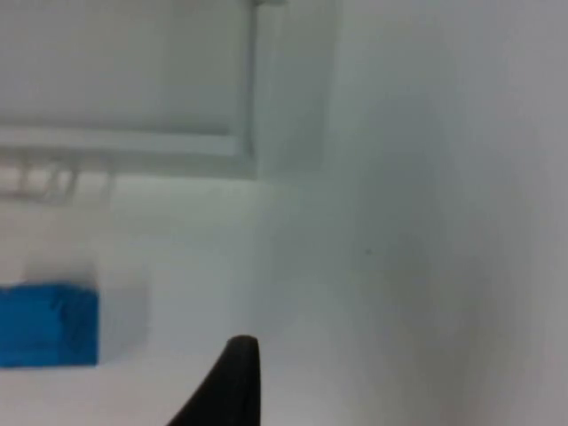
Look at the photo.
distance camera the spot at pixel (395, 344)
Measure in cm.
~34.5 cm.

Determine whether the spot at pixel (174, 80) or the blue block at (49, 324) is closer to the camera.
The blue block at (49, 324).

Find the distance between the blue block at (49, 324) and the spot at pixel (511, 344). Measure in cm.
~27.6 cm.

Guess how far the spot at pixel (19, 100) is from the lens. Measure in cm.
~40.8 cm.

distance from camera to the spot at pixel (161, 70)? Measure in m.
~0.405 m.

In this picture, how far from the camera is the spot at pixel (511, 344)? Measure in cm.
~33.9 cm.

